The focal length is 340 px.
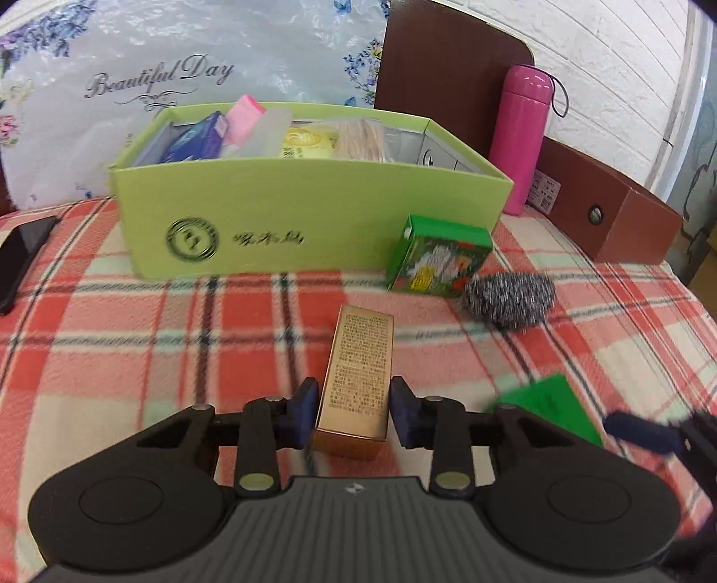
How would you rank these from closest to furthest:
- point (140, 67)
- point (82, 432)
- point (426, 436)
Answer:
point (426, 436)
point (82, 432)
point (140, 67)

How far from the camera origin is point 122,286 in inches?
7.64

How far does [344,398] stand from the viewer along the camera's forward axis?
131 mm

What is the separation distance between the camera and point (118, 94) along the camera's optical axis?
0.232 metres

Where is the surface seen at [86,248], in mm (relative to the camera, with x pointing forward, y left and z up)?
(215, 228, 47)

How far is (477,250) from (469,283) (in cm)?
2.5

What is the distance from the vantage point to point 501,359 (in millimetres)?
208

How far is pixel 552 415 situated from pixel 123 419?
0.230 m

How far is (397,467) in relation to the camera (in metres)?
0.144

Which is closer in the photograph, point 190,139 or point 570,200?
point 190,139

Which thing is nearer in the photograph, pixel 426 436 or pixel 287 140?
pixel 426 436

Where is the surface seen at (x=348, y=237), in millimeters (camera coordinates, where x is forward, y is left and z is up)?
(223, 3, 44)

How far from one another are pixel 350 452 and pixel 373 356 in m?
0.045

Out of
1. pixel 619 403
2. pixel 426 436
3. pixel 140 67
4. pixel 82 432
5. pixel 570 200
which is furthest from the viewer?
pixel 570 200

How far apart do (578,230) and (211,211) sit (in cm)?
41.6

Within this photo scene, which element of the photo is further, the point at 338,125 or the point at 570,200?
the point at 570,200

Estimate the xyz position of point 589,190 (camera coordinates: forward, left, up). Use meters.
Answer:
(0.323, -0.297, 0.141)

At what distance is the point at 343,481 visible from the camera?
0.202 feet

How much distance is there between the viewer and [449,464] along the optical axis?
0.217 feet

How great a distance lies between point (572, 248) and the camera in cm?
34.9

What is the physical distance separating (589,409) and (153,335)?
294 mm

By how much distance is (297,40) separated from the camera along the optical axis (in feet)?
0.829

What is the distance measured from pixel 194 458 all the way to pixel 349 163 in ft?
0.552
